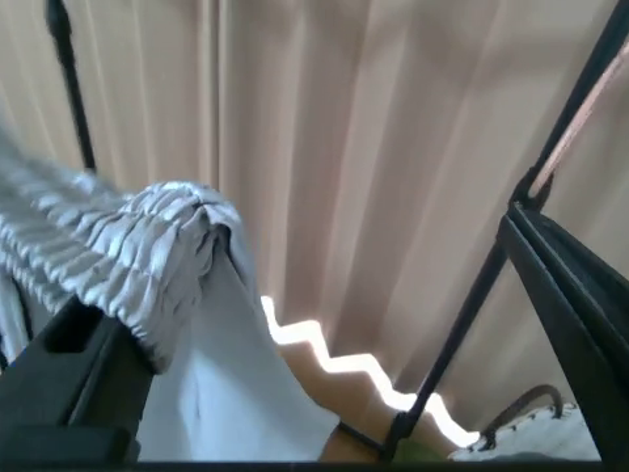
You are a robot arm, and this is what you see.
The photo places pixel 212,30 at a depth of 0.787 m.
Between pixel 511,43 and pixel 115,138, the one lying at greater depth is pixel 115,138.
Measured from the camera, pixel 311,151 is 0.844 m away.
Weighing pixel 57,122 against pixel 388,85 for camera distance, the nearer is pixel 388,85.
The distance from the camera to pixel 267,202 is 0.995 m.
